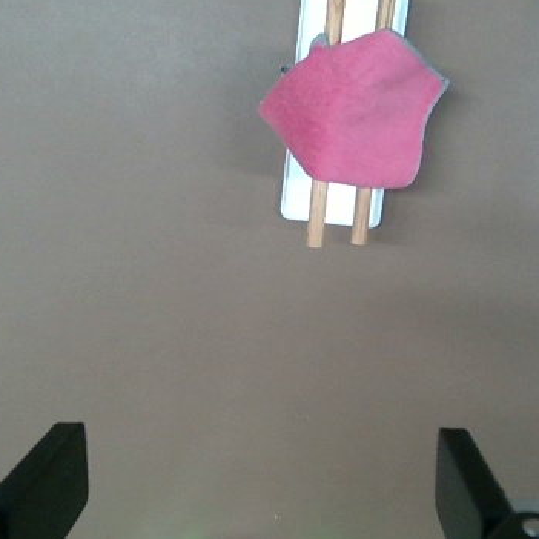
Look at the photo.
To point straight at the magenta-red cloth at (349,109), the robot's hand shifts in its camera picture up.
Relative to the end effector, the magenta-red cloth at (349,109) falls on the right.
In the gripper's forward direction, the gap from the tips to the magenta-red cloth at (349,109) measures 331 millimetres.
